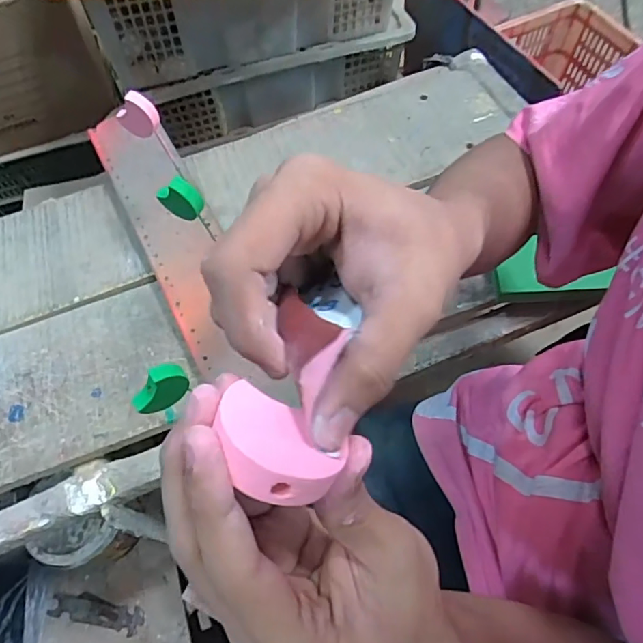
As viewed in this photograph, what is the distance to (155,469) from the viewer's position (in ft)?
1.646

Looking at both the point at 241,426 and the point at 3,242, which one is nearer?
the point at 241,426

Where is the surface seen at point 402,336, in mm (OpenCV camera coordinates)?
(25, 5, 159)

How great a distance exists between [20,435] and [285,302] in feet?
1.448

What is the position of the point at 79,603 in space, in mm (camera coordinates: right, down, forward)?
(-349, 407, 722)

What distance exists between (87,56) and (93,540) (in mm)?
955

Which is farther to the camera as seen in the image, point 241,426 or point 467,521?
point 467,521

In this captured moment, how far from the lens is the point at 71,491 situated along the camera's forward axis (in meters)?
0.486

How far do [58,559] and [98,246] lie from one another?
0.399 m

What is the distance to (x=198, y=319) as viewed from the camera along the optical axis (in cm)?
52.9

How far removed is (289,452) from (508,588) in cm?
32.9

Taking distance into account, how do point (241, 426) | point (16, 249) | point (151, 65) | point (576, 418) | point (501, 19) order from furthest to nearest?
1. point (501, 19)
2. point (151, 65)
3. point (16, 249)
4. point (576, 418)
5. point (241, 426)

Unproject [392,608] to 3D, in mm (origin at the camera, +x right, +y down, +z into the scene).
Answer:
(25, 100, 173)

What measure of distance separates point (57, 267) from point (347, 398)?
0.567 meters

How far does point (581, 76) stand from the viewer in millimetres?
1287

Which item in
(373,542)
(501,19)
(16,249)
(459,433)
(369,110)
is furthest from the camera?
(501,19)

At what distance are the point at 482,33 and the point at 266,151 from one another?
0.415m

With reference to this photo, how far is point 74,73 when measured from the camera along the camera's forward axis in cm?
109.7

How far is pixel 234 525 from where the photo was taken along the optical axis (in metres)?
0.141

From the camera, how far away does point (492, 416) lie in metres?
0.470

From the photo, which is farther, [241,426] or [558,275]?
[558,275]

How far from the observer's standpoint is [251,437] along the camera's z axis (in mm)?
144

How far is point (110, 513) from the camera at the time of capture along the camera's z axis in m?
0.489
